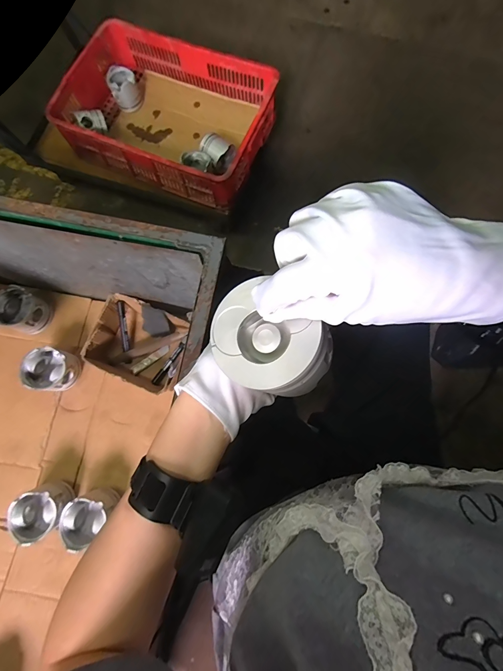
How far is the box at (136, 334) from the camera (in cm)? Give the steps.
Endpoints: (94, 325), (180, 365)
Real size ≈ 22.2 cm
Size in the image = √((180 - 94)² + (365 - 325)²) = 95 px
Focal length ≈ 320 px
Distance from the camera = focal length · real size / size in the image = 320 · 22.2 / 95 = 74.8 cm
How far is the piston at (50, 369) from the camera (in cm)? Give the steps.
Endpoints: (20, 368), (81, 368)
Real size ≈ 14.0 cm
Size in the image = 81 - 20 = 61 px
Distance from the camera = focal length · real size / size in the image = 320 · 14.0 / 61 = 73.4 cm
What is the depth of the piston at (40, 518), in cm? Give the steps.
Endpoints: (9, 533), (70, 486)
Real size ≈ 16.0 cm
Size in the image = √((70 - 9)² + (533 - 486)²) = 77 px
Distance from the camera = focal length · real size / size in the image = 320 · 16.0 / 77 = 66.5 cm
